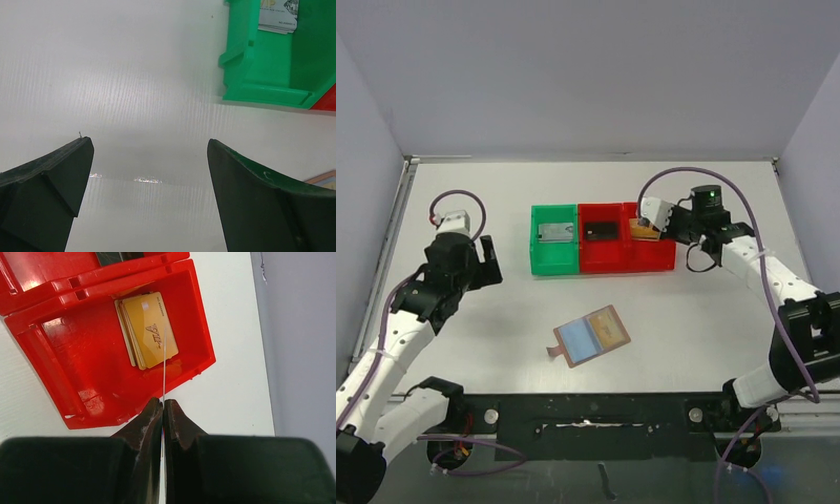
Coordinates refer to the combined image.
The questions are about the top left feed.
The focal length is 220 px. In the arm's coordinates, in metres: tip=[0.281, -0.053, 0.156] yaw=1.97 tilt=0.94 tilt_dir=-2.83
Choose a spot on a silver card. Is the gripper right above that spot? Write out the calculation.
Silver card: pixel (278, 10)
Where the gripper would land: (139, 134)
Error right in the image ≈ 0.191 m
Error up in the image ≈ 0.175 m
Image right, in the arm's axes = (cos(yaw), sin(yaw)) = (cos(1.97), sin(1.97)) = (-0.389, 0.921)
Image up, in the arm's axes = (-sin(yaw), cos(yaw)) = (-0.921, -0.389)
Move = error right · image right + error up · image up = 0.191 · (-0.389, 0.921) + 0.175 · (-0.921, -0.389) = (-0.235, 0.108) m
Target = tip + move = (0.281, -0.053) + (-0.235, 0.108) = (0.046, 0.055) m
Length of the move = √((-0.235)² + 0.108²) = 0.259 m
Lined up (within 0.02 m)? 0.259 ≥ 0.02, so no
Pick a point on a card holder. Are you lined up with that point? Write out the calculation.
Card holder: pixel (322, 178)
Where the gripper would land: (139, 134)
Error right in the image ≈ 0.268 m
Error up in the image ≈ -0.063 m
Image right, in the arm's axes = (cos(yaw), sin(yaw)) = (cos(1.97), sin(1.97)) = (-0.389, 0.921)
Image up, in the arm's axes = (-sin(yaw), cos(yaw)) = (-0.921, -0.389)
Move = error right · image right + error up · image up = 0.268 · (-0.389, 0.921) + (-0.063) · (-0.921, -0.389) = (-0.046, 0.271) m
Target = tip + move = (0.281, -0.053) + (-0.046, 0.271) = (0.235, 0.218) m
Length of the move = √((-0.046)² + 0.271²) = 0.275 m
Lined up (within 0.02 m)? 0.275 ≥ 0.02, so no
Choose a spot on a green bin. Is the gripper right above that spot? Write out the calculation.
Green bin: pixel (267, 63)
Where the gripper would land: (139, 134)
Error right in the image ≈ 0.179 m
Error up in the image ≈ 0.100 m
Image right, in the arm's axes = (cos(yaw), sin(yaw)) = (cos(1.97), sin(1.97)) = (-0.389, 0.921)
Image up, in the arm's axes = (-sin(yaw), cos(yaw)) = (-0.921, -0.389)
Move = error right · image right + error up · image up = 0.179 · (-0.389, 0.921) + 0.100 · (-0.921, -0.389) = (-0.162, 0.126) m
Target = tip + move = (0.281, -0.053) + (-0.162, 0.126) = (0.119, 0.073) m
Length of the move = √((-0.162)² + 0.126²) = 0.205 m
Lined up (within 0.02 m)? 0.205 ≥ 0.02, so no
